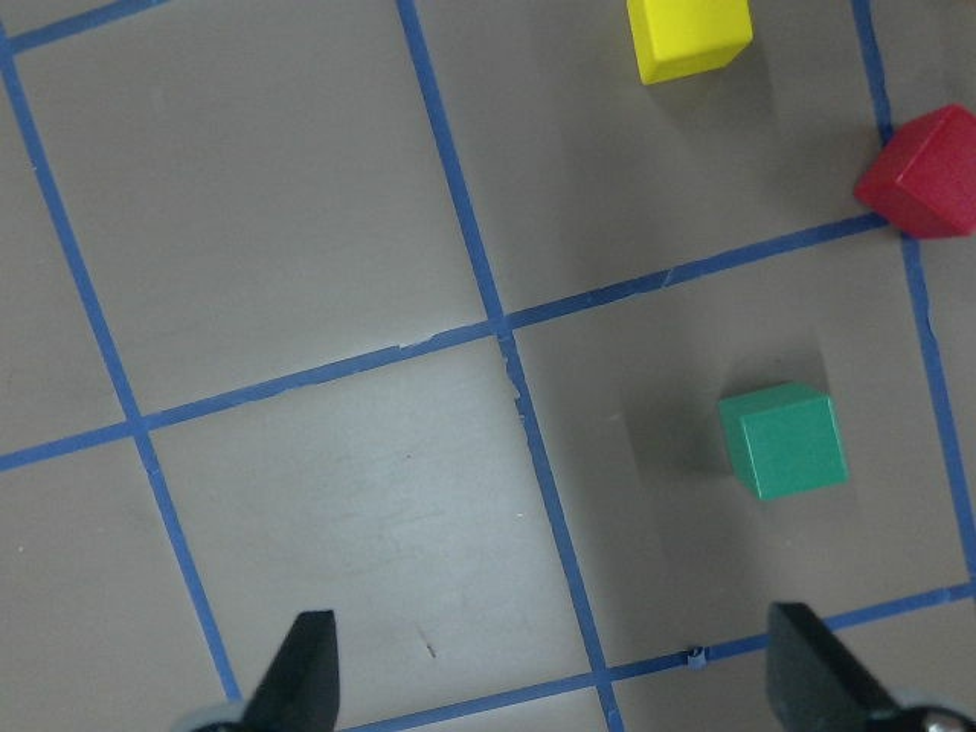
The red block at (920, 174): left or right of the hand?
Right.
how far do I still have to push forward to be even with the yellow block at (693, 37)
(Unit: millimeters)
215 millimeters.
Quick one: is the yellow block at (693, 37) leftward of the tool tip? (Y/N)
N.
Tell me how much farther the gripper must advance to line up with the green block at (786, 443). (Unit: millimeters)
220 millimeters.
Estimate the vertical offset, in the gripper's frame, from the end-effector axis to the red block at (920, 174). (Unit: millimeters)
Up: 132 millimeters.
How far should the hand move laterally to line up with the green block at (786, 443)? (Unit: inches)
Right: 5.6 inches.
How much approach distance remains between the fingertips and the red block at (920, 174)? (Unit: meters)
0.213 meters.
